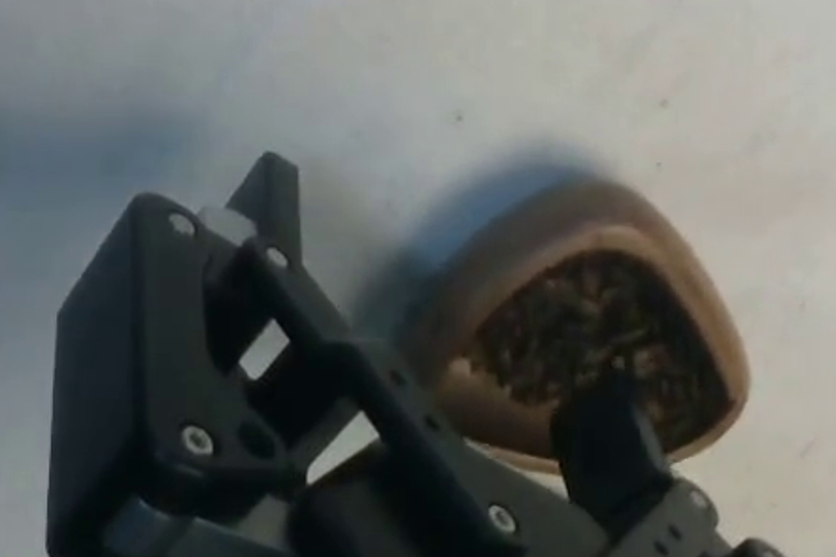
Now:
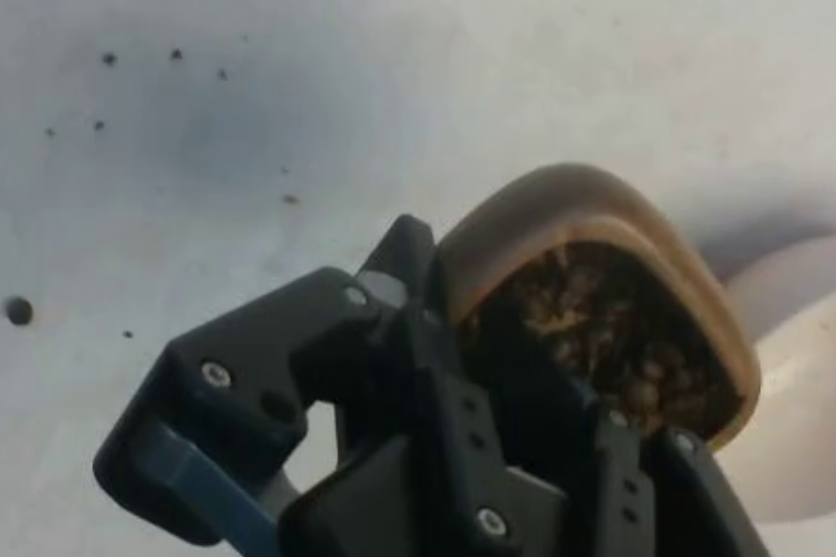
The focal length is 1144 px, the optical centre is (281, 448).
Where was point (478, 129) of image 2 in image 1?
[792, 407]
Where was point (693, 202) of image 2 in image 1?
out of view
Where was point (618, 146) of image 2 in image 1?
out of view
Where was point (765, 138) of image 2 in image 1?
out of view
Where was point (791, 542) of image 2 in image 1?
out of view
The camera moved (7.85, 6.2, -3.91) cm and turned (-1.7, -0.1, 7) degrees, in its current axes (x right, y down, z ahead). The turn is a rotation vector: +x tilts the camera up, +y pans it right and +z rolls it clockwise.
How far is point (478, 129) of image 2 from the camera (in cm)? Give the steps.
Same point in image 1: (792, 407)
Lens distortion: small
With the camera's turn undone = (792, 407) rotated by (1.7, 0.1, -7) degrees = (785, 311)
Disparity in x = 785 - 478 = 307 px
Pixels from centre = 785 - 281 = 504 px
Depth = (focal length * move right - pixels from centre * move ahead) / disparity = (1144 * 7.85 - 504 * (-3.91)) / 307 = (8980.4 - (-1970.64)) / 307 = 10951.04 / 307 = 35.7 cm
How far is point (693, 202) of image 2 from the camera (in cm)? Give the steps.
Same point in image 1: out of view, so can't triangulate
Depth by eye ~ 39.8 cm
